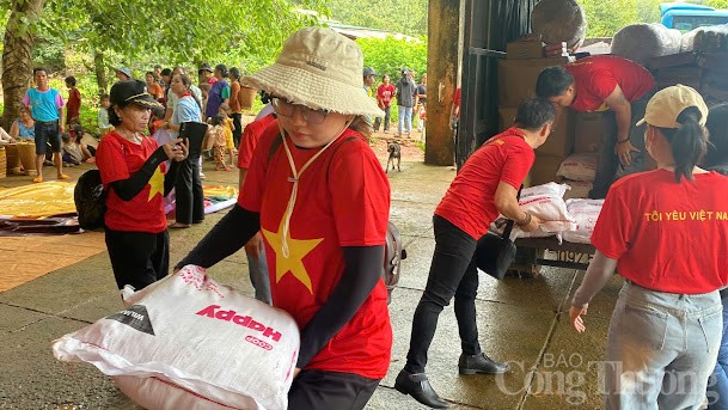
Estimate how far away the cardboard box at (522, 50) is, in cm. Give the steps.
Edge pixels: (506, 49), (543, 48)
Actual span ≈ 33.6 cm
Span in the image = √((543 - 506)² + (49 - 48)²) = 37 px
Focal length ≈ 660 px
Distance from the camera = focal length · actual span / span in the image = 660 · 33.6 / 37 = 599.4 cm
